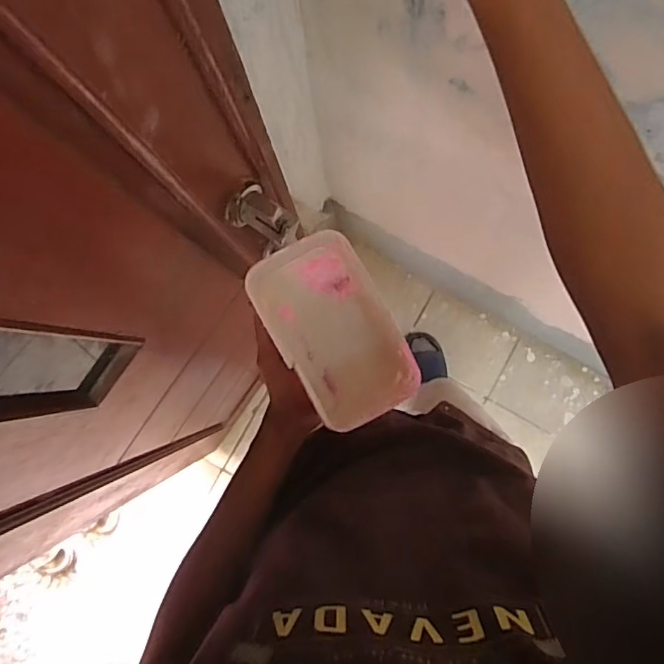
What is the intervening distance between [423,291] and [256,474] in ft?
3.798

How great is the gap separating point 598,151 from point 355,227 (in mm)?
1250

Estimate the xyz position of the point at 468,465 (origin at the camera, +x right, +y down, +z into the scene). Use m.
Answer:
(0.128, 0.126, 0.492)

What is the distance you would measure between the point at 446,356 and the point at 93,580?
133.6 centimetres

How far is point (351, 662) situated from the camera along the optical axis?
266 mm

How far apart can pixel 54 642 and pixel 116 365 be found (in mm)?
1652

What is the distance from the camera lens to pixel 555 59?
11.68 inches

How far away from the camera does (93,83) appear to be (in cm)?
28.6

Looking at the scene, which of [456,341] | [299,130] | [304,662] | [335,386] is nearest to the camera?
[304,662]

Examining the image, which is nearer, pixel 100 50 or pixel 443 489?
pixel 100 50

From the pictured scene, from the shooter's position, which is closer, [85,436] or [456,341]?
[85,436]

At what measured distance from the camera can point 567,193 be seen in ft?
1.067

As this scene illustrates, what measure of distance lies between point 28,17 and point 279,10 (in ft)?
1.559

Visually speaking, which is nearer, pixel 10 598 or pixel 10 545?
pixel 10 545

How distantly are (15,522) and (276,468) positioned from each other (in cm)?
30.0

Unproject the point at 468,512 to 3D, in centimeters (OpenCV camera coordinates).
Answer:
(10.9, 14.4, 41.8)

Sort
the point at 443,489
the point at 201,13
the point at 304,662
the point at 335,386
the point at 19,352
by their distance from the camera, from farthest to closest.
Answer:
1. the point at 335,386
2. the point at 443,489
3. the point at 19,352
4. the point at 201,13
5. the point at 304,662

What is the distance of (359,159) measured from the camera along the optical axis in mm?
1033

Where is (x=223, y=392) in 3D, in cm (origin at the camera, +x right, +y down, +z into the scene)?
(-22.9, 12.7, 110.3)

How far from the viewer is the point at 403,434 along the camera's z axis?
0.569 meters

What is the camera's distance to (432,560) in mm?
360

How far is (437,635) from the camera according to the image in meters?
0.283

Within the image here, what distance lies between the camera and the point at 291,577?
35.0 cm
